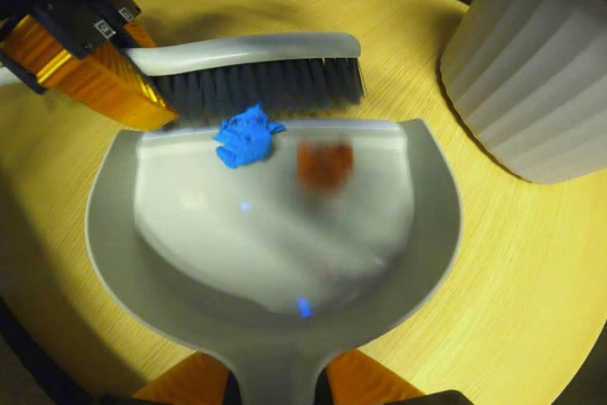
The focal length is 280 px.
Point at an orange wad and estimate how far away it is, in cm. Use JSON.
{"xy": [325, 163], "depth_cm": 18.4}
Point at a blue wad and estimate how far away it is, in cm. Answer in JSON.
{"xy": [245, 138], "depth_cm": 17.4}
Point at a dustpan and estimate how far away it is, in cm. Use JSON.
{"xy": [275, 242], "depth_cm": 17.4}
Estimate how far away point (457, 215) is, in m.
0.132
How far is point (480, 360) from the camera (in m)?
0.169
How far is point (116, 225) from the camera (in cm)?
15.8
